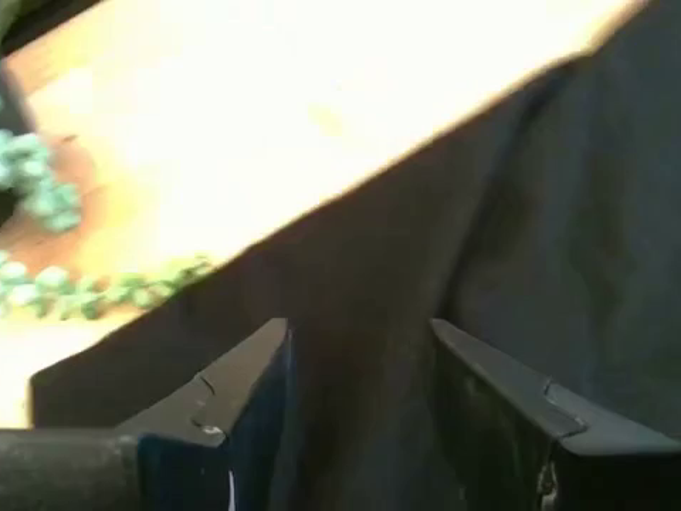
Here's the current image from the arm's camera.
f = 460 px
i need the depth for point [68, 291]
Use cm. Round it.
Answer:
16 centimetres, roughly.
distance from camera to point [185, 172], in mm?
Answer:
I'd say 184 millimetres.
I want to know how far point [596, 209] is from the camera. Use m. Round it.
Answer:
That's 0.18 metres.
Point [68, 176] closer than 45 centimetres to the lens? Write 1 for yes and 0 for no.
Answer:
1
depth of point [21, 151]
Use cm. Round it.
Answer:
Around 14 centimetres.
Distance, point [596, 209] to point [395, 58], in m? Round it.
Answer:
About 0.10 metres apart.
